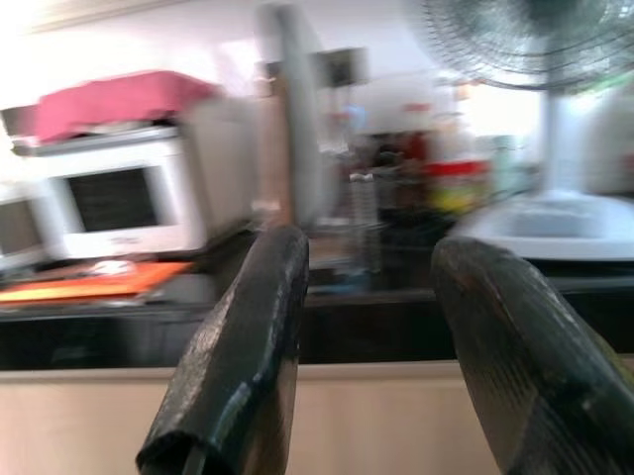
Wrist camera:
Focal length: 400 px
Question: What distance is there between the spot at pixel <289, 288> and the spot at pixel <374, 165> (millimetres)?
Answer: Approximately 803 mm

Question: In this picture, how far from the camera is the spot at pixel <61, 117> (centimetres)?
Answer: Approximately 78.0 cm

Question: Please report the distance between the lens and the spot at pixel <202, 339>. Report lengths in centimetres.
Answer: Approximately 6.1 cm

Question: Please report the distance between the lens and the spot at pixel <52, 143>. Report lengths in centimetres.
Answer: Approximately 77.4 cm

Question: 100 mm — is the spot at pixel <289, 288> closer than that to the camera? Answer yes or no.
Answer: Yes

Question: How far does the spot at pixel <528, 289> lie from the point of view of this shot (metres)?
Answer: Approximately 0.067 m

